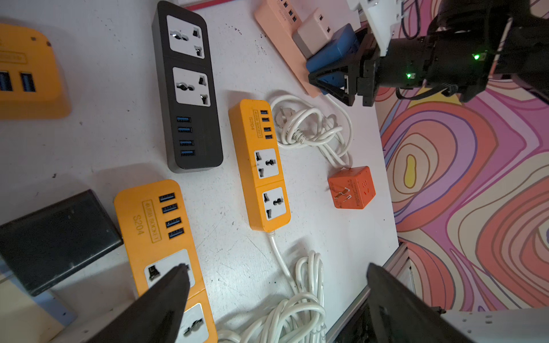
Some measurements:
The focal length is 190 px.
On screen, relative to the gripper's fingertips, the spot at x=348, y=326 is lower.
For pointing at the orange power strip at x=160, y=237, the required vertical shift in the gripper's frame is down.
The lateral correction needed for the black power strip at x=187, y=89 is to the left.
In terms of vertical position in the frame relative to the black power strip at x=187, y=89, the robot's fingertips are further down.
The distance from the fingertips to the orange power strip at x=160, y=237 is 12.2 cm.
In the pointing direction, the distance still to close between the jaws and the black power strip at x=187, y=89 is 14.5 cm.
